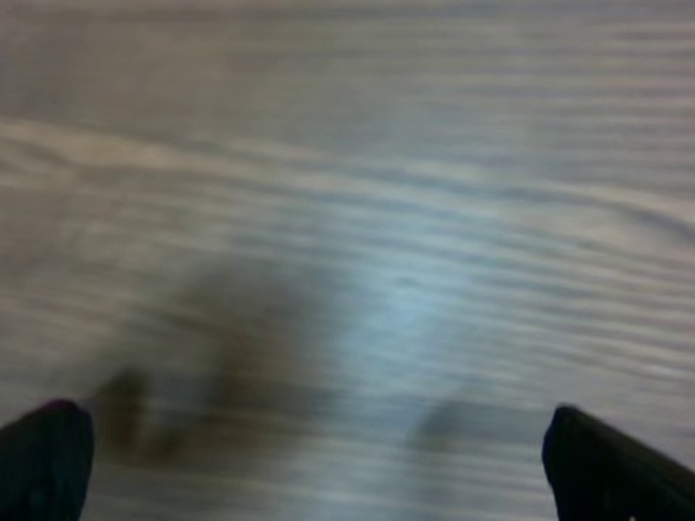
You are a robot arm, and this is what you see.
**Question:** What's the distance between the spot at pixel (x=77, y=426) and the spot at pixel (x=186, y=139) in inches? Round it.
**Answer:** 4

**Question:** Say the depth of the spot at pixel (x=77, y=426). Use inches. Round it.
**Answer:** 4

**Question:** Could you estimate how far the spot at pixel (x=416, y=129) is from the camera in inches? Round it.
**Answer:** 6

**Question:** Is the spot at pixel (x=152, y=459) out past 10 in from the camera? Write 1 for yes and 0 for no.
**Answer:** 0

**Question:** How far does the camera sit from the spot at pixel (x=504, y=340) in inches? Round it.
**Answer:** 6

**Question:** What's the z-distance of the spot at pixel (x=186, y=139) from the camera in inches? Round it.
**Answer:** 6

